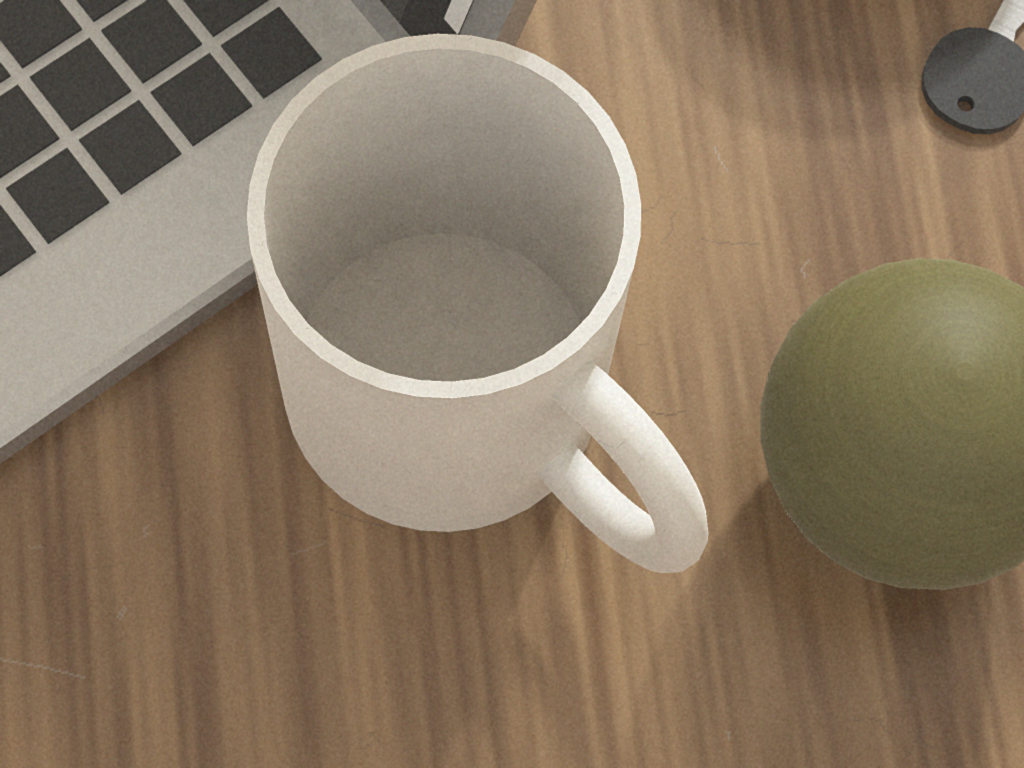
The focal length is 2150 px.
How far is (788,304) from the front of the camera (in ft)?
1.562

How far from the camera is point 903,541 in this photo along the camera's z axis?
0.410 metres

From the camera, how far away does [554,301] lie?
0.470m

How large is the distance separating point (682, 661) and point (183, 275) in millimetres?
134

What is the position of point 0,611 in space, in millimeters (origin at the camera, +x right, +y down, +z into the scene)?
(-107, 47, 449)

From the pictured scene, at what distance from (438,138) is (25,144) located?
0.328ft

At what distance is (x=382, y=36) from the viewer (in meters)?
0.480

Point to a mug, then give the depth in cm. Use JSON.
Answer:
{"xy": [459, 276], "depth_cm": 47.1}

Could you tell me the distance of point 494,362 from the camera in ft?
1.526

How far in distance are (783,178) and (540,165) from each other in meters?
0.083

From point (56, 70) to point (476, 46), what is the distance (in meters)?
0.126

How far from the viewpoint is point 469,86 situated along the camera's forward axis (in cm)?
40.5

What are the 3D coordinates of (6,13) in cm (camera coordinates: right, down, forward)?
(-11.2, -8.2, 47.8)

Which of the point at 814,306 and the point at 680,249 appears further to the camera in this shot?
the point at 680,249

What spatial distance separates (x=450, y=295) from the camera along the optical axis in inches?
18.50

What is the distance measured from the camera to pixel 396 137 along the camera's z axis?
1.388ft

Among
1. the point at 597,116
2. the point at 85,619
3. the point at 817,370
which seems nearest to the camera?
the point at 597,116

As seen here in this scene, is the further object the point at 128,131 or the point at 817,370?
the point at 128,131

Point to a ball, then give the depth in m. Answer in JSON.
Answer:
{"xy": [904, 424], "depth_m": 0.401}
